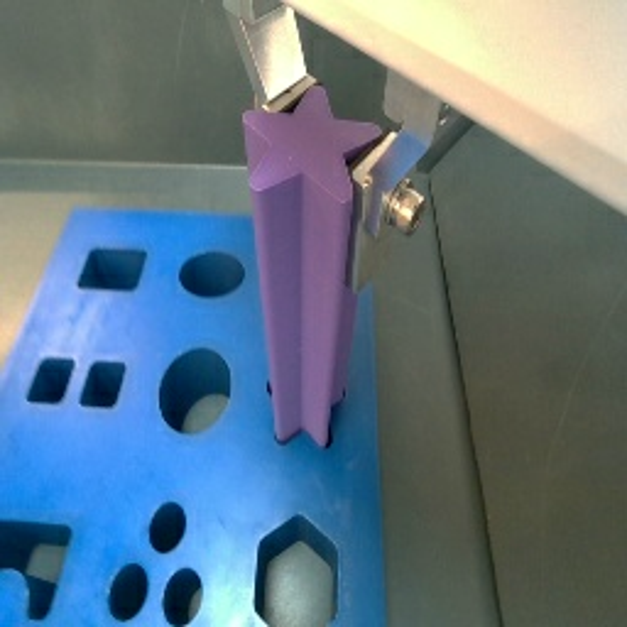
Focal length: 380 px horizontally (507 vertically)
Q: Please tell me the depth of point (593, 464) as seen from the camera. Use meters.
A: approx. 0.202 meters
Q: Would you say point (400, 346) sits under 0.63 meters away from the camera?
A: yes
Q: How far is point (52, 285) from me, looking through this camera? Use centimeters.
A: approx. 25.8 centimeters
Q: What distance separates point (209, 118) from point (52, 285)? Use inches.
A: approx. 7.3 inches
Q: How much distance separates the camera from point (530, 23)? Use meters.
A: approx. 0.064 meters
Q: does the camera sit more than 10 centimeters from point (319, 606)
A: yes
